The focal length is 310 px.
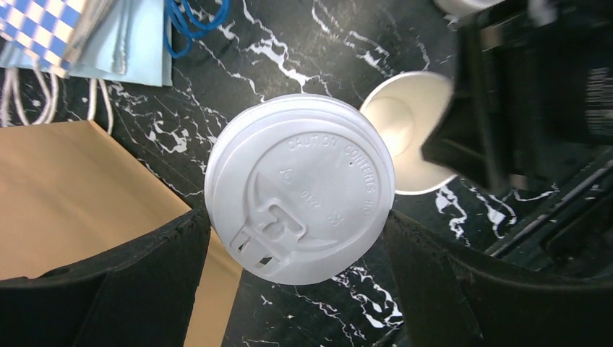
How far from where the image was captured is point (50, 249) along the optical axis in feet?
0.540

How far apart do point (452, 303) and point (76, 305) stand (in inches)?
3.41

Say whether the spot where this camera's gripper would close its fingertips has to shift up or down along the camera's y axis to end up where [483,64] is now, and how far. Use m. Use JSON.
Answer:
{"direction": "up", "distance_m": 0.072}

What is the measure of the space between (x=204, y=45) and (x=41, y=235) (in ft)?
0.690

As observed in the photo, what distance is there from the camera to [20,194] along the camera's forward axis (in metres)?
0.178

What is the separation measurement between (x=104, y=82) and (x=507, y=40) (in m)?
0.317

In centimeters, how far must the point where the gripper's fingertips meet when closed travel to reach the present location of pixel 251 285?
23.4

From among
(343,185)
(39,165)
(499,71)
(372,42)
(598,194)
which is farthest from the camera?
(598,194)

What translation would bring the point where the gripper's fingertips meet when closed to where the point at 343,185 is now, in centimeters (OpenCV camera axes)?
(2.0, -1.4, -1.9)

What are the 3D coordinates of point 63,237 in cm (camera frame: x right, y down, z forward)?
(-13.6, 3.5, 17.7)

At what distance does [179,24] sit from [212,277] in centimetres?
22.8

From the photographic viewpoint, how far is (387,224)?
0.462ft

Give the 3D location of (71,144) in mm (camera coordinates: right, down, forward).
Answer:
(-188, -26, 252)

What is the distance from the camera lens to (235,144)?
0.120 meters

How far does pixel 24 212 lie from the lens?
0.558ft

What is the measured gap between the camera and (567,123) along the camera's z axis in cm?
14.5

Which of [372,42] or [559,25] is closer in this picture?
[559,25]

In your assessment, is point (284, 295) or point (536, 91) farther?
point (284, 295)

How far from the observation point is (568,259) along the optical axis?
342 millimetres

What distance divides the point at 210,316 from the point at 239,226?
0.439 feet

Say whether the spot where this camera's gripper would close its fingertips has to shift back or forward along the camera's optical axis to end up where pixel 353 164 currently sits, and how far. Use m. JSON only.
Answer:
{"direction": "back", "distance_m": 0.022}

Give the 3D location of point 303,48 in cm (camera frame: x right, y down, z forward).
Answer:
(0.2, -12.3, 29.9)

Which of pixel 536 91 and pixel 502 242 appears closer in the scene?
pixel 536 91

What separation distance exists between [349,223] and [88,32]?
0.780 feet

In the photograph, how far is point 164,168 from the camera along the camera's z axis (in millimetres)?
323

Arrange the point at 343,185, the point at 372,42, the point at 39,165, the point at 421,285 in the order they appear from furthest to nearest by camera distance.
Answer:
the point at 372,42
the point at 39,165
the point at 343,185
the point at 421,285

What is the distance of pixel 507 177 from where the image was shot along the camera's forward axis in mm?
174
